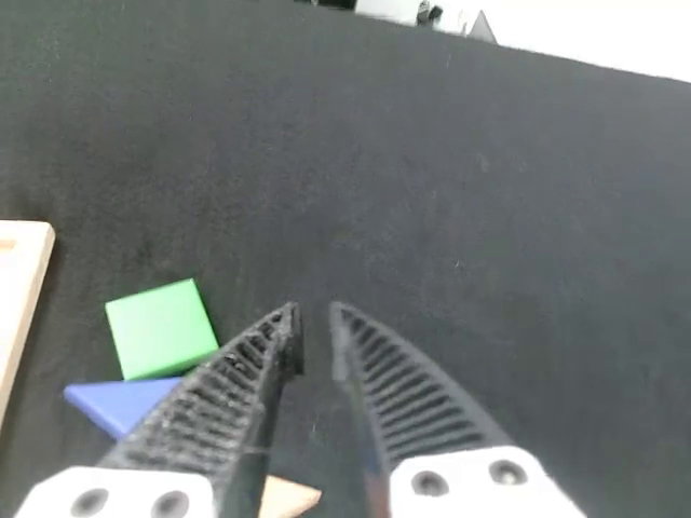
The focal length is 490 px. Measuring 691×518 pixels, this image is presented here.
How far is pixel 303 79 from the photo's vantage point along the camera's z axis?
0.33 metres

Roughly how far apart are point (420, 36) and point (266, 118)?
172 mm

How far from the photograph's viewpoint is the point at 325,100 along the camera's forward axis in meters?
0.32

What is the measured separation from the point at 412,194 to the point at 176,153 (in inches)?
5.20

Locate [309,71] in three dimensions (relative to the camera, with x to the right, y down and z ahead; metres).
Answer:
(-0.021, -0.123, 0.336)

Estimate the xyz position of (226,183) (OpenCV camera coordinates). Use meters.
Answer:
(-0.060, -0.036, 0.258)

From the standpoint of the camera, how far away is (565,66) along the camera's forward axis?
40.7cm

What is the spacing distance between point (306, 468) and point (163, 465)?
0.361ft

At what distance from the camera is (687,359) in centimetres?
24.4

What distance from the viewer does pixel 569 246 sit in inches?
10.90

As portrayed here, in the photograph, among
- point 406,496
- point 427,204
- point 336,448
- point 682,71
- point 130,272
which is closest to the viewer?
point 406,496

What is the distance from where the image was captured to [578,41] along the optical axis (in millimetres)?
871

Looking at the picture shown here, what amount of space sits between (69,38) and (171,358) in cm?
23.9

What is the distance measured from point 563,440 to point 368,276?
0.11m

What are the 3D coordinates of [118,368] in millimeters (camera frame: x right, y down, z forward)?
(-85, 45, 190)

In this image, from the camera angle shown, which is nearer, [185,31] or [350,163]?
[350,163]

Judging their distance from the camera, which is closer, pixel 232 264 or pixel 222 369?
pixel 222 369

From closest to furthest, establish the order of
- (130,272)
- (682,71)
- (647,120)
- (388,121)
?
(130,272)
(388,121)
(647,120)
(682,71)

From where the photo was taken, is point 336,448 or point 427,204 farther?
point 427,204

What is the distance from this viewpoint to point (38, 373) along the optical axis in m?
0.18

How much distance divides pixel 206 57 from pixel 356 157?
0.12m

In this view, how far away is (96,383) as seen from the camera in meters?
0.18

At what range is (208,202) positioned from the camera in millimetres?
249
